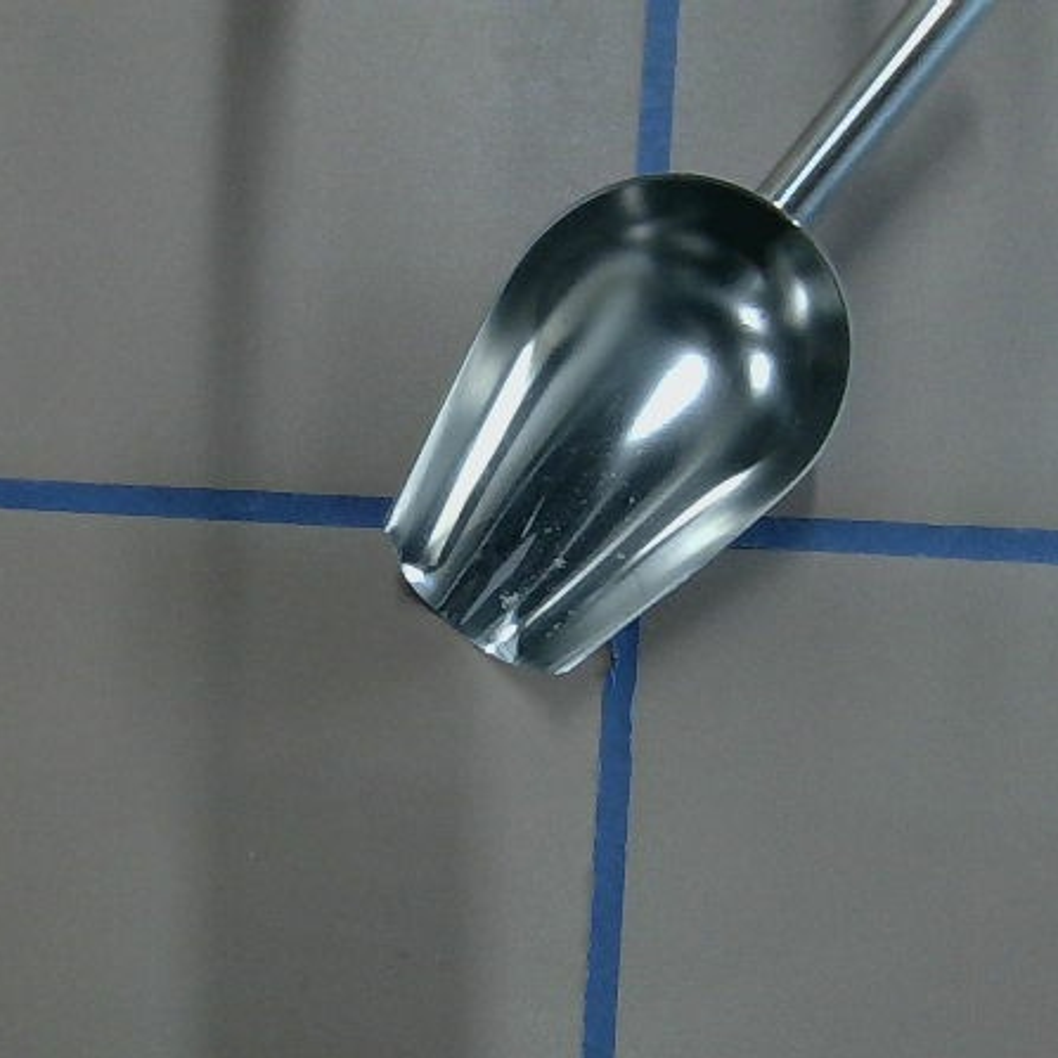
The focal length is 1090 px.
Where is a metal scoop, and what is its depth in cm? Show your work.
Location: (626, 450)
Opposite edges: (545, 230), (845, 380)
Span in the image = sqrt((845 - 545)^2 + (380 - 230)^2) = 335 px
Actual span ≈ 9.1 cm
Depth = focal length * actual span / span in the image = 1090 * 9.1 / 335 = 29.6 cm
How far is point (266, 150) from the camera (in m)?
0.351
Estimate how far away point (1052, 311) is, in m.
0.324
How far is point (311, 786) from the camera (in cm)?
34.9
